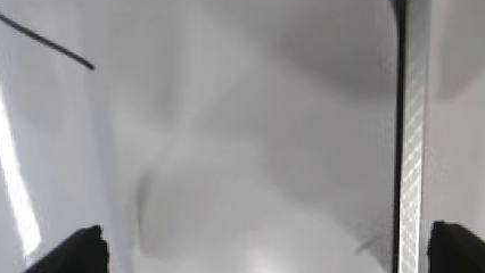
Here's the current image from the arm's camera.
[INFO] lateral and vertical TCP move to the white eraser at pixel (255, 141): left: 2 mm; up: 24 mm
[INFO] the white eraser forward distance from tips along the approach axis: 9 mm
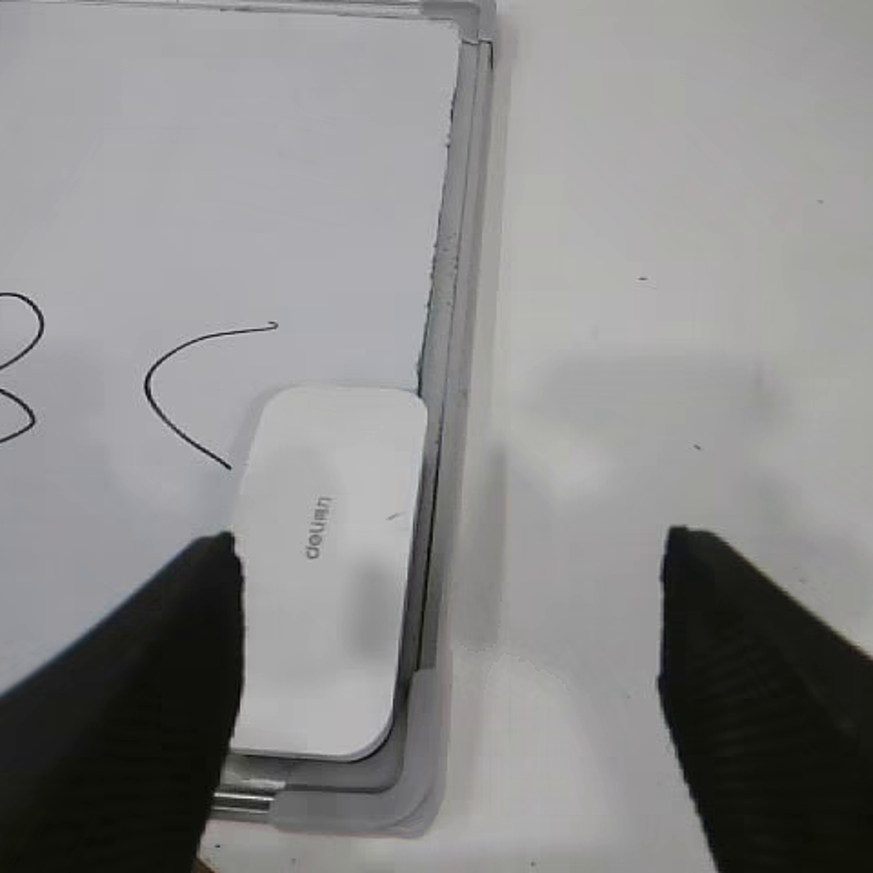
[INFO] the eraser at pixel (328, 562) forward distance from tips along the approach axis: 146 mm
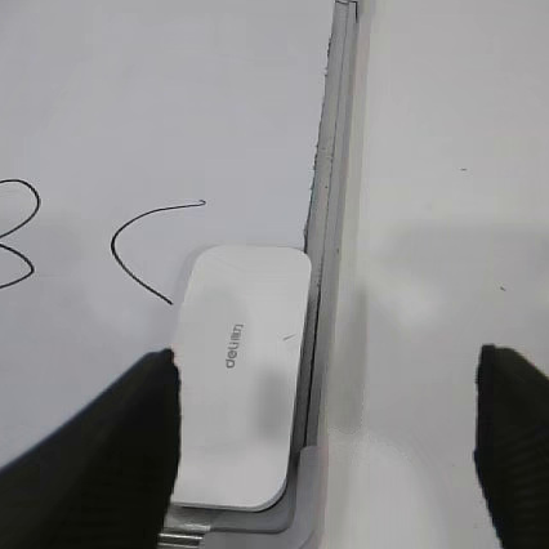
[INFO] the eraser at pixel (241, 373) forward distance from tips along the approach axis: 145 mm
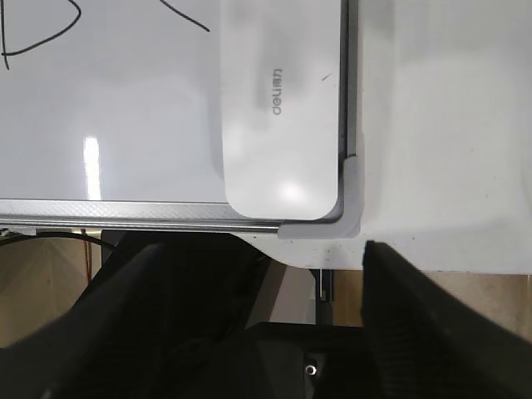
[INFO] the eraser forward distance from tips along the approach axis: 106 mm
